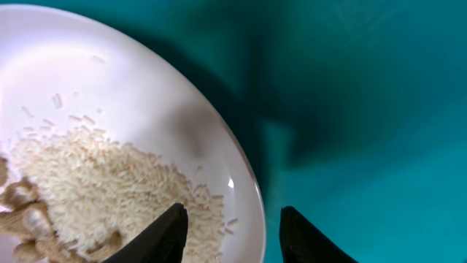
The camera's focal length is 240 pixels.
**Question:** Along the gripper's pointing direction, would the round white plate at (49,62) lie beyond a 30 millimeters advance? Answer yes or no.
**Answer:** yes

**Question:** Whether the round white plate at (49,62) is to the gripper's right. Answer yes or no.
**Answer:** no

**Question:** vertical gripper-frame offset to the round white plate at (49,62) (mm)? Tell me briefly.
**Answer:** Just 52 millimeters up.

